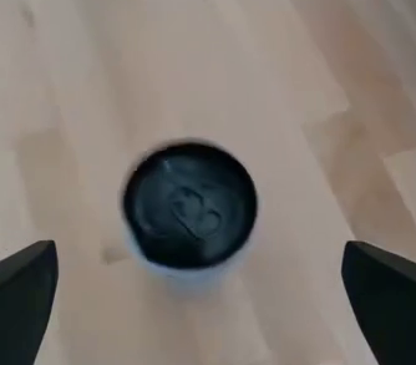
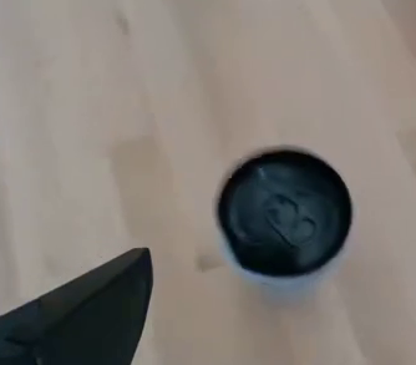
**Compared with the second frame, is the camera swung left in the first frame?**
no

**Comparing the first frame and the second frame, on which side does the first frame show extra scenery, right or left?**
right

